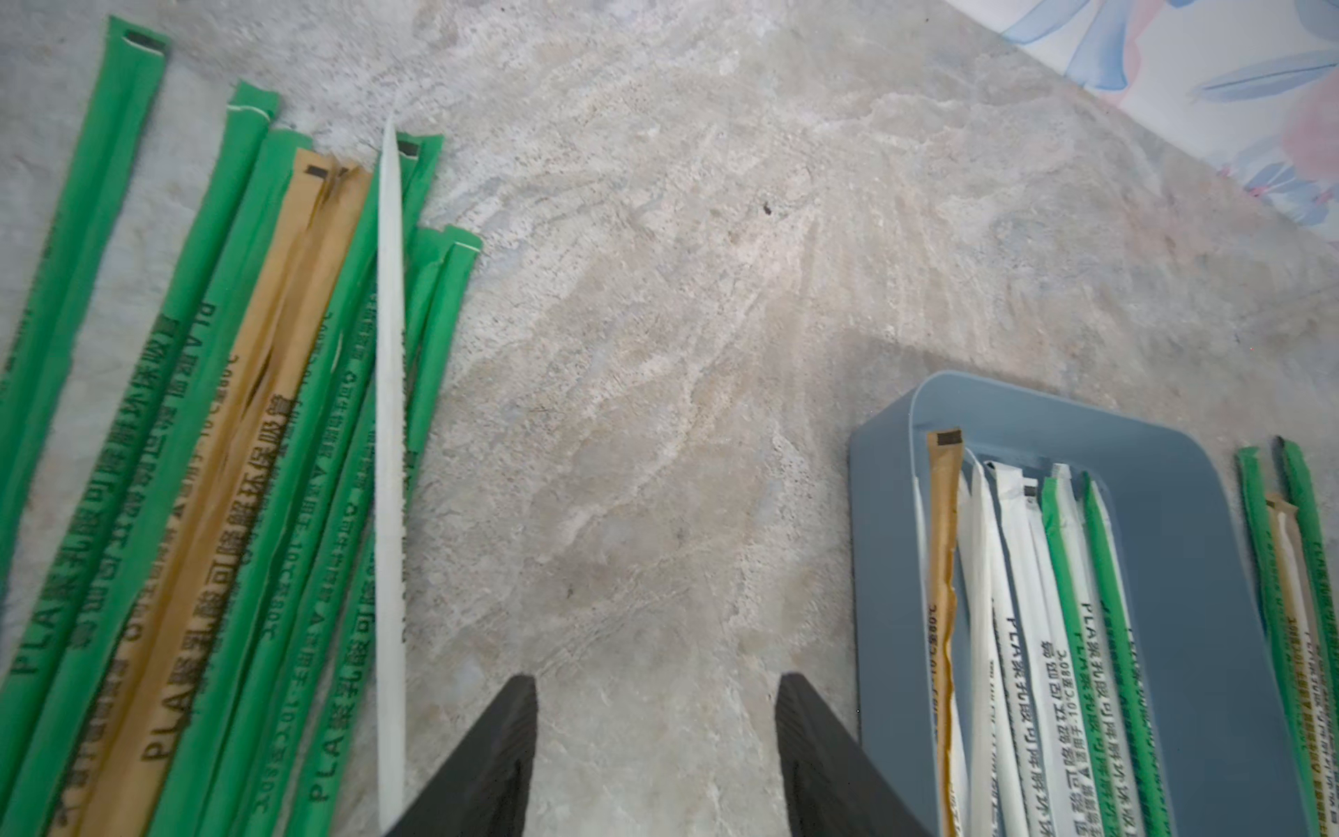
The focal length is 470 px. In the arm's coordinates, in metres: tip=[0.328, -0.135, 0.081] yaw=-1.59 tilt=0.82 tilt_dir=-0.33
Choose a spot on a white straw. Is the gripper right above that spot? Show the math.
White straw: pixel (388, 521)
Where the gripper would land: (600, 649)
Error right in the image ≈ -0.066 m
Error up in the image ≈ 0.037 m
Image right, in the arm's axes = (cos(yaw), sin(yaw)) = (cos(-1.59), sin(-1.59)) = (-0.019, -1.000)
Image up, in the arm's axes = (-sin(yaw), cos(yaw)) = (1.000, -0.019)
Move = error right · image right + error up · image up = -0.066 · (-0.019, -1.000) + 0.037 · (1.000, -0.019) = (0.038, 0.065) m
New position = tip + move = (0.328, -0.135) + (0.038, 0.065) = (0.366, -0.070) m
Length of the move = √(0.038² + 0.065²) = 0.075 m
Lined up (within 0.02 m)? 0.075 ≥ 0.02, so no
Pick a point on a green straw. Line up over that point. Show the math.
Green straw: pixel (137, 47)
Where the gripper would land: (600, 649)
Error right in the image ≈ -0.161 m
Error up in the image ≈ 0.179 m
Image right, in the arm's axes = (cos(yaw), sin(yaw)) = (cos(-1.59), sin(-1.59)) = (-0.019, -1.000)
Image up, in the arm's axes = (-sin(yaw), cos(yaw)) = (1.000, -0.019)
Move = error right · image right + error up · image up = -0.161 · (-0.019, -1.000) + 0.179 · (1.000, -0.019) = (0.182, 0.158) m
New position = tip + move = (0.328, -0.135) + (0.182, 0.158) = (0.510, 0.023) m
Length of the move = √(0.182² + 0.158²) = 0.241 m
Already lined up (within 0.02 m)? 0.241 ≥ 0.02, so no
